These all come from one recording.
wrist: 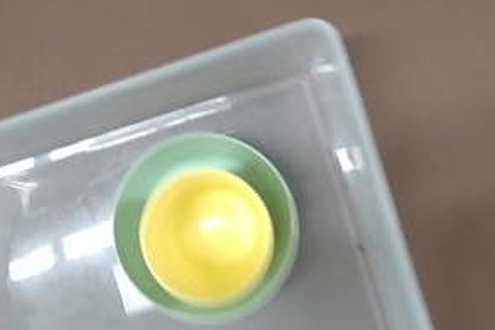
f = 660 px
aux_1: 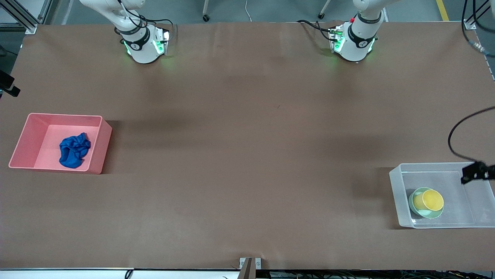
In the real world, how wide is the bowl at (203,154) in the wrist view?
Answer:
11.9 centimetres.
